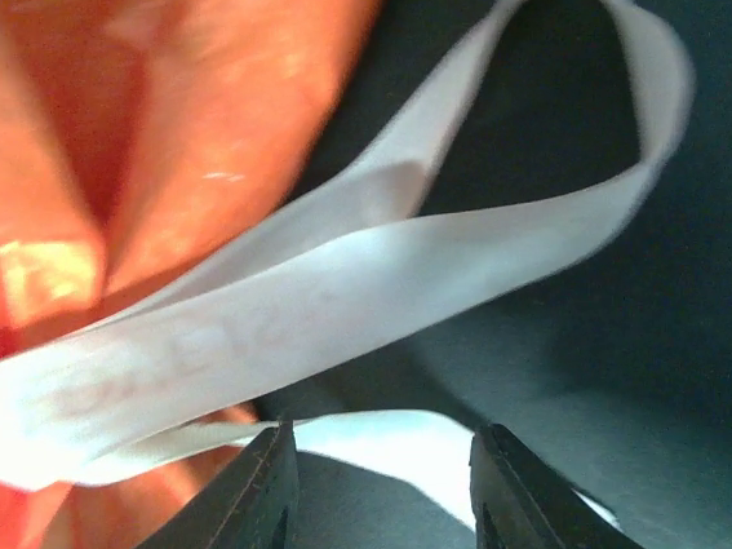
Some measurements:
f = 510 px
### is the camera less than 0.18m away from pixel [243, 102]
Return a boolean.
True

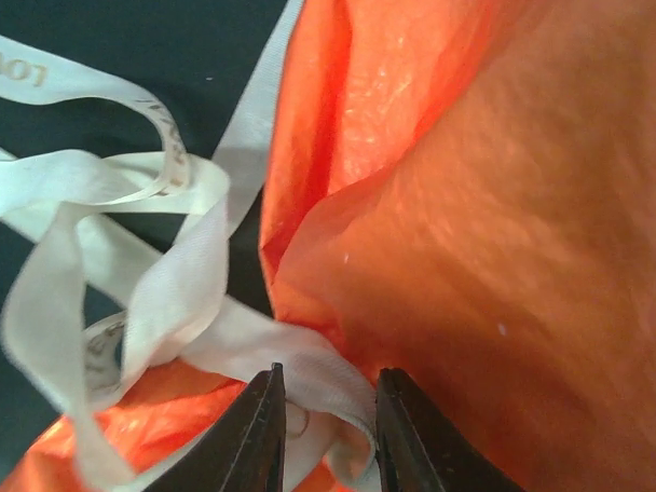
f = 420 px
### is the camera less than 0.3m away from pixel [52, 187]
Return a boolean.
True

